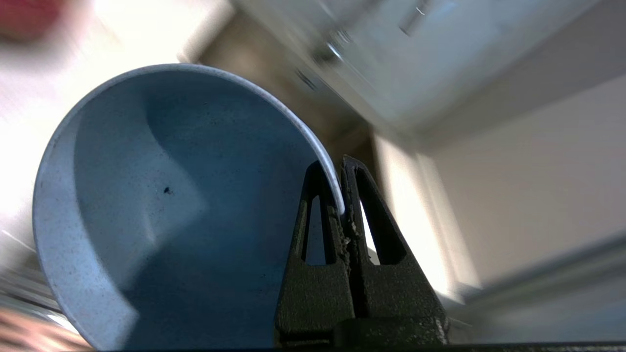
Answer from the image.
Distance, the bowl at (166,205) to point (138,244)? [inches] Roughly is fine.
Straight line: 1in.
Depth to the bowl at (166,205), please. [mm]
That's 166mm.
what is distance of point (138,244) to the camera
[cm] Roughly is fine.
16cm from the camera.
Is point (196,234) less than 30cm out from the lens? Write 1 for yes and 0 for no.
1
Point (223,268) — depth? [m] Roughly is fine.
0.17m, roughly.
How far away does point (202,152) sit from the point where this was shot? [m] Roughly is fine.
About 0.16m.
